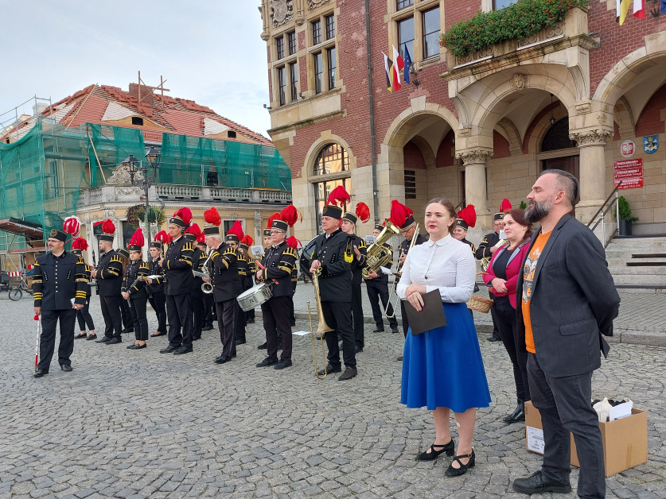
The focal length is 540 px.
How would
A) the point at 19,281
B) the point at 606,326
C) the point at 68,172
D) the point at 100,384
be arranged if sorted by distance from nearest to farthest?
the point at 606,326 < the point at 100,384 < the point at 19,281 < the point at 68,172

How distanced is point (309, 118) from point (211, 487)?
805 inches

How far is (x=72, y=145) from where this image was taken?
36091 mm

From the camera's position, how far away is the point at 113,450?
15.2 ft

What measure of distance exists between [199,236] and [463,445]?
8.08m

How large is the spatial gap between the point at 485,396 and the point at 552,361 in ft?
2.85

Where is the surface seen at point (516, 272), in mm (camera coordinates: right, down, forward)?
(1567, 201, 4599)

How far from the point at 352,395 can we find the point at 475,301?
201cm

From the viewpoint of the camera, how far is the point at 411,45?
66.6 ft

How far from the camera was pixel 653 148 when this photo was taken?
665 inches

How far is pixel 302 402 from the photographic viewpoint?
227 inches

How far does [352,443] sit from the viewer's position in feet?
14.6

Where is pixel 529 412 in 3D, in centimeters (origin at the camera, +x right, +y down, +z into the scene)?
(148, 123, 401)

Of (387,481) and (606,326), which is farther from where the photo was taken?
(387,481)

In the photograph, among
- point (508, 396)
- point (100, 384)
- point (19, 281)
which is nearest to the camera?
point (508, 396)

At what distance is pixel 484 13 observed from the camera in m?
16.7

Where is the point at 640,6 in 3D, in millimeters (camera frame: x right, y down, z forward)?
(7326, -5789, 13040)

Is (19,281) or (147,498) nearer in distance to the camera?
(147,498)

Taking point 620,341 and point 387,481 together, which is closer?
point 387,481

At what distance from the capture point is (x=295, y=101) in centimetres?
2385

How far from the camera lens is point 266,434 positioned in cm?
480

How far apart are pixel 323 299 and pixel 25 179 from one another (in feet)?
114

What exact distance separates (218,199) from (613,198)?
27.9m
